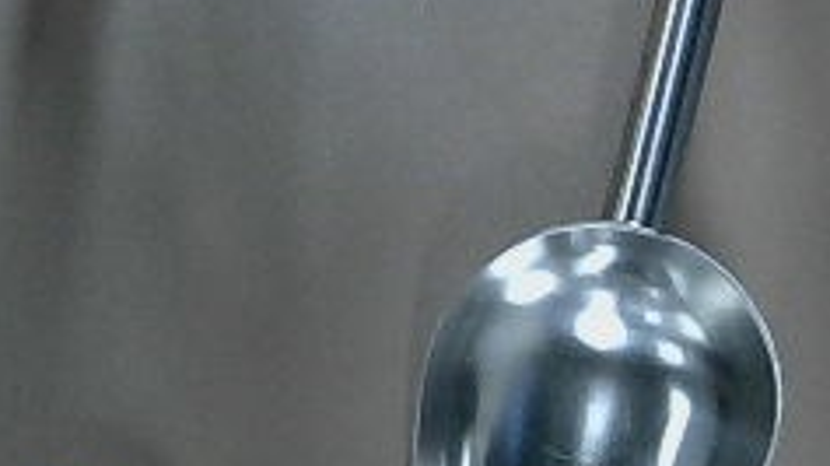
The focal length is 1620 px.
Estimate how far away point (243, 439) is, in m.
0.463
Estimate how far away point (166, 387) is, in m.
0.464
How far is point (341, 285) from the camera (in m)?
0.473
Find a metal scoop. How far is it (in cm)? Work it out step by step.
Location: (600, 408)
Edges: (461, 301), (772, 353)
Apparent span = √((772 - 461)² + (353 - 301)²) = 315 px
Actual span ≈ 8.4 cm
Distance from the camera = focal length · actual span / apparent span = 1620 · 8.4 / 315 = 43.2 cm
